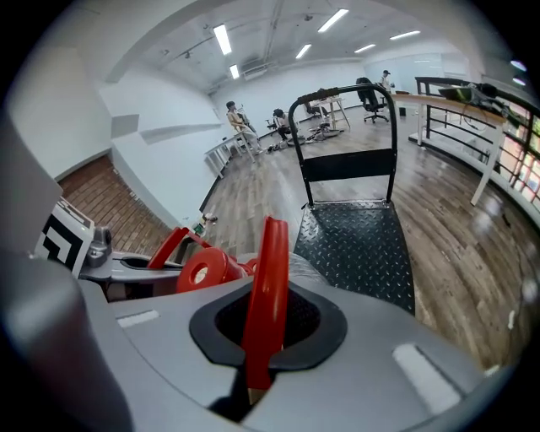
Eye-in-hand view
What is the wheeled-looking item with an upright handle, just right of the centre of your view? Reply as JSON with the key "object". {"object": "platform cart"}
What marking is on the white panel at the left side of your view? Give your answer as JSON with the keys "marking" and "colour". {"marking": "angular, blocky shapes like part of a fiducial marker", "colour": "black"}
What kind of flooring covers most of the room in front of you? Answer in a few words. Wood-look plank flooring
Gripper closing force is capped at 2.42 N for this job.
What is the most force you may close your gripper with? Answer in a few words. 2.42 N
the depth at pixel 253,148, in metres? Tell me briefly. 3.25 m or so.
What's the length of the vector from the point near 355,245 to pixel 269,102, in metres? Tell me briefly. Close to 6.39 m.
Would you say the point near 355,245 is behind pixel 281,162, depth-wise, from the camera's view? Nope.
